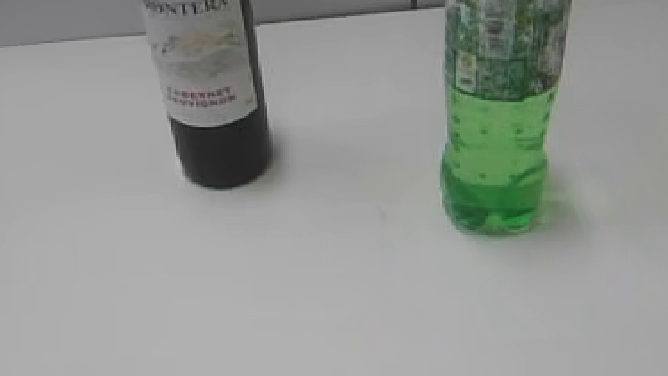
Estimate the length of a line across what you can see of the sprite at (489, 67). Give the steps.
Physical size ~ 5.3 cm
Edge pixels: (446, 66), (560, 69)
Apparent size = sqrt((560 - 446)**2 + (69 - 66)**2) = 114 px
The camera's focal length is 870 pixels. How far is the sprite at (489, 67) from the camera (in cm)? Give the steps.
Depth = focal length * physical size / apparent size = 870 * 5.3 / 114 = 40.4 cm
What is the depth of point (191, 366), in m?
0.427
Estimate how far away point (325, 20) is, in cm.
65.9
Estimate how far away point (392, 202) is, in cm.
51.0
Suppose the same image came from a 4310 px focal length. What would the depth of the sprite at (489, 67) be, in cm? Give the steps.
Depth = focal length * physical size / apparent size = 4310 * 5.3 / 114 = 200.4 cm
